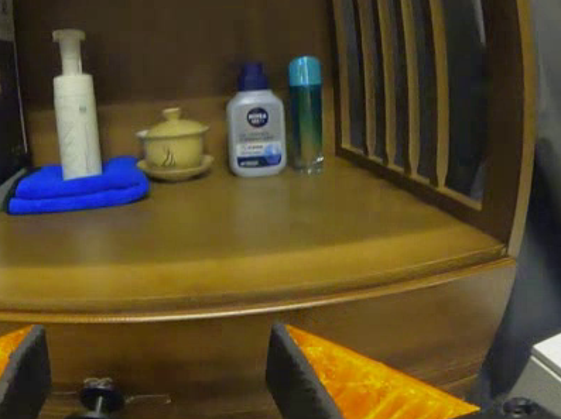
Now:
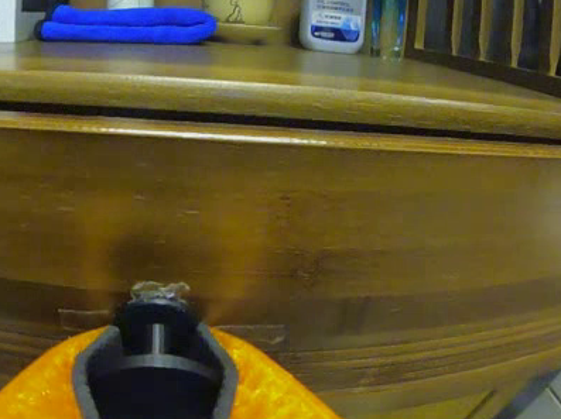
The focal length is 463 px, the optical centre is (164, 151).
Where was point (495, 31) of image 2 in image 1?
[398, 135]
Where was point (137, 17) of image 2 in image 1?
[83, 186]
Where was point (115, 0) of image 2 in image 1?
[66, 163]
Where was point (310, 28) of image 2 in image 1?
[236, 160]
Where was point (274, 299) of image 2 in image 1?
[195, 416]
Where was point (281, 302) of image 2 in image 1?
[200, 417]
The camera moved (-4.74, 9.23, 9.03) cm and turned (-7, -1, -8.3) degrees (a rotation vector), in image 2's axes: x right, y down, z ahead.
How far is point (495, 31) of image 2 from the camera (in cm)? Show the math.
Same point in image 1: (398, 135)
Lens distortion: too large to triangulate
Depth by eye ≈ 32.5 cm
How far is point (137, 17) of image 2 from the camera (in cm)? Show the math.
Same point in image 1: (83, 186)
Lens distortion: too large to triangulate
Depth by eye ≈ 34.9 cm
